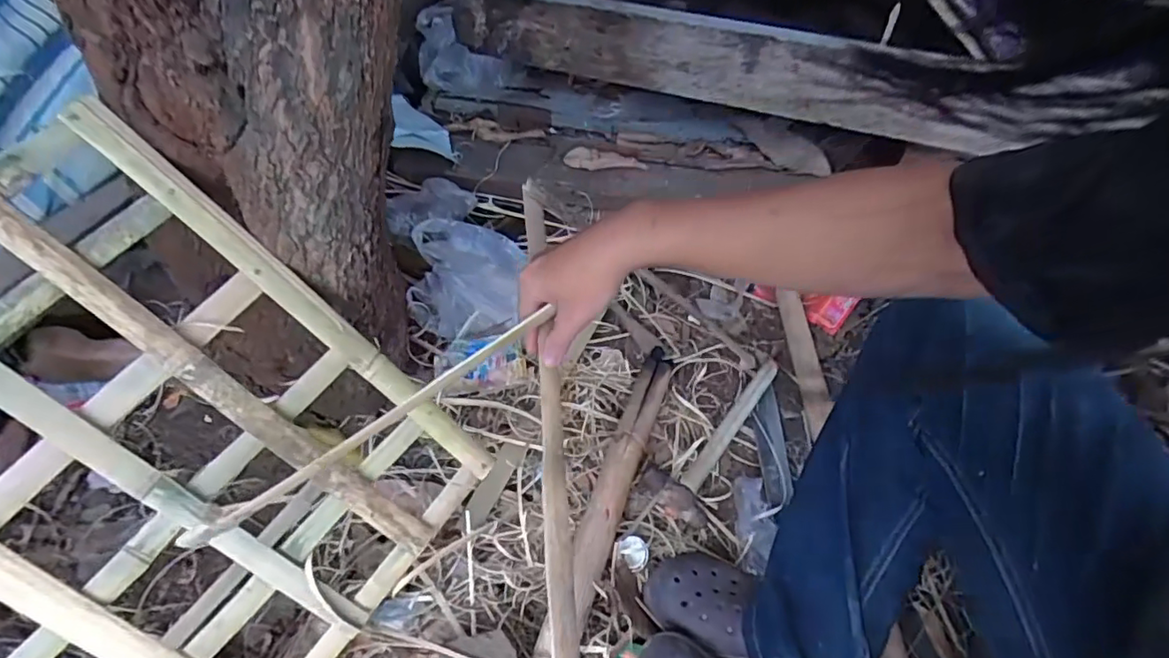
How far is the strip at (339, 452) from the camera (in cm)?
46.5
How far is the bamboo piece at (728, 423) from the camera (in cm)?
80.7
